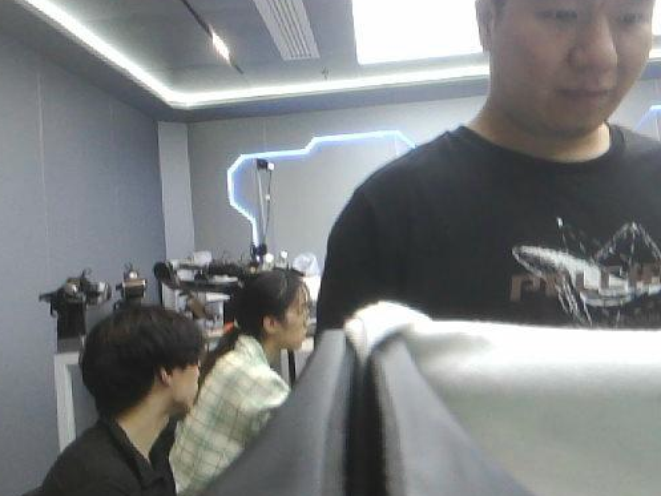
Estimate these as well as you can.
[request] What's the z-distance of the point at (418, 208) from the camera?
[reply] Approx. 0.525 m
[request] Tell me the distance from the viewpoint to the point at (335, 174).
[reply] Approx. 4.582 m
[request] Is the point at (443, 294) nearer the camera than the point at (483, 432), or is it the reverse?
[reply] The point at (483, 432)
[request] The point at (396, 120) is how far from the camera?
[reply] Approx. 4.596 m
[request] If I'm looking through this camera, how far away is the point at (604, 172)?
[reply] Approx. 0.518 m
